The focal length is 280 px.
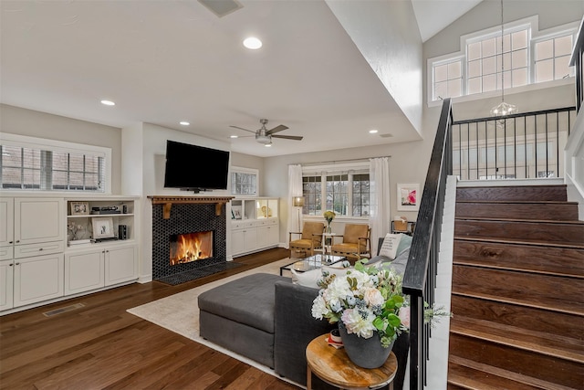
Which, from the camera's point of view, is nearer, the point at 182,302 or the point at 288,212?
the point at 182,302

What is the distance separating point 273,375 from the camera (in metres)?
2.28

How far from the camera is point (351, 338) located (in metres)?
1.41

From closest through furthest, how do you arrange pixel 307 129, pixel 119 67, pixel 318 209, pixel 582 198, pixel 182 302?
pixel 582 198, pixel 119 67, pixel 182 302, pixel 307 129, pixel 318 209

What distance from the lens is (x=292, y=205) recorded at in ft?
24.8

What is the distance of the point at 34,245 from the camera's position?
362cm

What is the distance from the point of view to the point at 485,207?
2553 mm

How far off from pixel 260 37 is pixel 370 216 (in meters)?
5.12

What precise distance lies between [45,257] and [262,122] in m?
3.57

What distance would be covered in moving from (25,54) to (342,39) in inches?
109

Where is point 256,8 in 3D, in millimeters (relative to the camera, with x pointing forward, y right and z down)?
(1841, -235, -1243)

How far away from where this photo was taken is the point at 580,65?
2.31m

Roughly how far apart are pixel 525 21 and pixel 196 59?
616 centimetres

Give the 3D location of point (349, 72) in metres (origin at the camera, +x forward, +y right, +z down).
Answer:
(2.75, 0.57, -1.22)

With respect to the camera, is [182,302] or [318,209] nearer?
[182,302]

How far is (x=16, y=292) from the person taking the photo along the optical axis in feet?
11.4

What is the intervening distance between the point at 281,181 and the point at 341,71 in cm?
550

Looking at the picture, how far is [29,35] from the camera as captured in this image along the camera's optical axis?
84.7 inches

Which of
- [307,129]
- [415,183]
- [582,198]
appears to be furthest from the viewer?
[415,183]

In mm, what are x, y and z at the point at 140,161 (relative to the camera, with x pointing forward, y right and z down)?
(4719, -2600, -578)

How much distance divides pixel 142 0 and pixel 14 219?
343cm

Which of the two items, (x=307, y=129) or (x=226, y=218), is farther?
(x=226, y=218)

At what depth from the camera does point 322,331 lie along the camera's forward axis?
2021 millimetres
